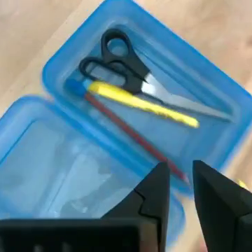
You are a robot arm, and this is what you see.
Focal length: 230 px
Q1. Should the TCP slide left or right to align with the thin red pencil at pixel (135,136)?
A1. left

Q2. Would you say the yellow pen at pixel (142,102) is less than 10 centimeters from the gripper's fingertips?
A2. No

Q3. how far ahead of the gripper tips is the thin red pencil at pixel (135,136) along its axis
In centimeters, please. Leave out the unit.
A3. 15.2

